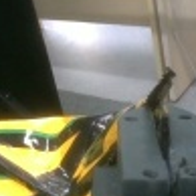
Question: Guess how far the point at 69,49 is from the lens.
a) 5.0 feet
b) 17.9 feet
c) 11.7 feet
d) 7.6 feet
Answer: d)

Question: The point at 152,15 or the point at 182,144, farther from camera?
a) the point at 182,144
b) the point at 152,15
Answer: b)

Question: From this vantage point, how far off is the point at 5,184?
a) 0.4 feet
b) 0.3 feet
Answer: a)

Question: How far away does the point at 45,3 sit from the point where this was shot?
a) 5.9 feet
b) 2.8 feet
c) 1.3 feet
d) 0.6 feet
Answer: a)

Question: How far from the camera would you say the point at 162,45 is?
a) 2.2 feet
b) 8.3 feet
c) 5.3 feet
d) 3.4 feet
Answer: c)

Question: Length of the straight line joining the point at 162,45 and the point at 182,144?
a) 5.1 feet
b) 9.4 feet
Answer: a)

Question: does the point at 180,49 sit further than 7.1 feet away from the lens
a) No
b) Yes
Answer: a)

